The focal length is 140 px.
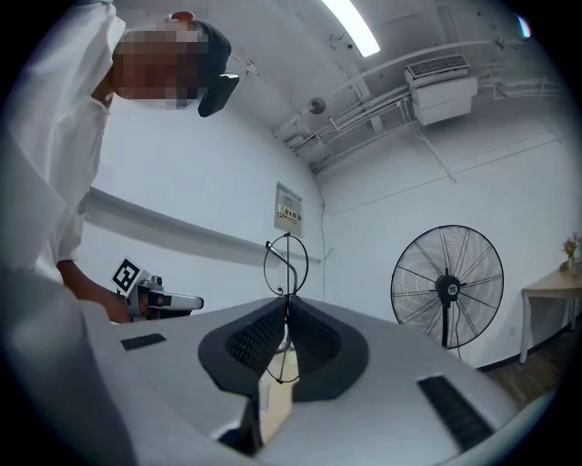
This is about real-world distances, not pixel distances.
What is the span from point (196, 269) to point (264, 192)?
0.89 meters

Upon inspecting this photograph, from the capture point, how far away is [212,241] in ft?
3.16

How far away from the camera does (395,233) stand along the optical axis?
1362mm

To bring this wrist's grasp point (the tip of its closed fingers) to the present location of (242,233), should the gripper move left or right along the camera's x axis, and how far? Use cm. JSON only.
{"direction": "left", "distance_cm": 37.4}

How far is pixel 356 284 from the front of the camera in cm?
149.1

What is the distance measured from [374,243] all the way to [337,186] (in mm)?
1069

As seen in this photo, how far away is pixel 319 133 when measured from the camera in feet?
5.71

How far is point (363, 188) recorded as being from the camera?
1.79 metres

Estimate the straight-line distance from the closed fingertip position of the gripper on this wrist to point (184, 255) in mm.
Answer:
993

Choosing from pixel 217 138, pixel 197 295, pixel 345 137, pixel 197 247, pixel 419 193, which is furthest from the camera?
pixel 345 137

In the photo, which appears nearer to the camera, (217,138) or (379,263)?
(217,138)

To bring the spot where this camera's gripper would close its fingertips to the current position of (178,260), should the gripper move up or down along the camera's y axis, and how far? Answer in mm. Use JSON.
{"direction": "down", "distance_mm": 155}

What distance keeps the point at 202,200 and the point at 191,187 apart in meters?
0.12

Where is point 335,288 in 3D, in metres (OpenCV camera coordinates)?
(0.540, 0.756, 1.646)

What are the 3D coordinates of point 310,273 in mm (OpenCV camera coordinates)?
(215, 542, 1627)

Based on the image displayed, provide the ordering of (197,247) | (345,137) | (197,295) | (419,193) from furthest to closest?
1. (345,137)
2. (419,193)
3. (197,247)
4. (197,295)

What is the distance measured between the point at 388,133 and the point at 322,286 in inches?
94.58

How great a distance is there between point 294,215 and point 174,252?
1.26 meters

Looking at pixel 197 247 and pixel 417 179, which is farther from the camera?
pixel 417 179

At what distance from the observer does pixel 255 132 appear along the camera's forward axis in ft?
4.72

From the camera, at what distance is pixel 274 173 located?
150.5 cm

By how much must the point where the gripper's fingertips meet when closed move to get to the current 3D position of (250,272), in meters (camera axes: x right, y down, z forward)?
(-0.363, 0.328, 1.039)

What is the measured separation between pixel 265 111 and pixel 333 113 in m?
0.91

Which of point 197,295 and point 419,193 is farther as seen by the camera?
point 419,193

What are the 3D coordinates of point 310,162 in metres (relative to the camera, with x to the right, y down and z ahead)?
(0.309, -1.166, 2.271)

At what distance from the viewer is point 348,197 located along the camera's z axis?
1.91 m

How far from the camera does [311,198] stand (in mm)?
2026
